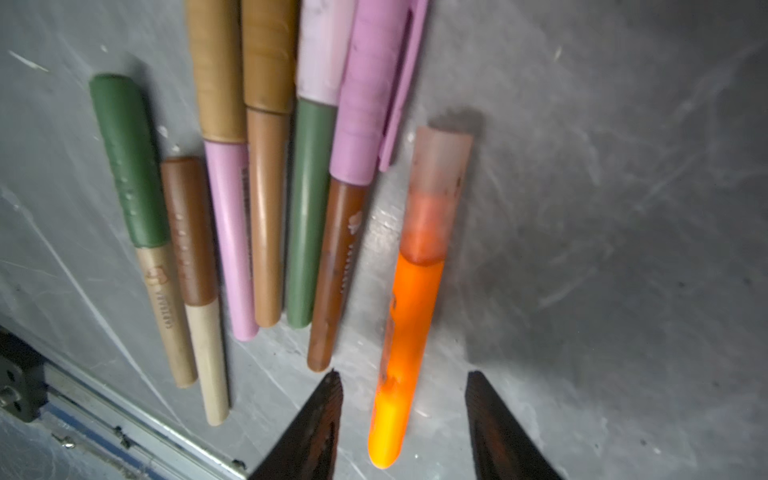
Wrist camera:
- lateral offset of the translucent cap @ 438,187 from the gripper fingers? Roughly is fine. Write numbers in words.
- right by one centimetre
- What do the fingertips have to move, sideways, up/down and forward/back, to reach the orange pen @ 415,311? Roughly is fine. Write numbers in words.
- right by one centimetre, up by three centimetres, forward by zero centimetres
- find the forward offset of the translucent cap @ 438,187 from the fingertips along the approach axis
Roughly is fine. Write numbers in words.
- one centimetre
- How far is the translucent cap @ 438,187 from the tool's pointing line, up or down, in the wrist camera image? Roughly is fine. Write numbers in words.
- up by six centimetres
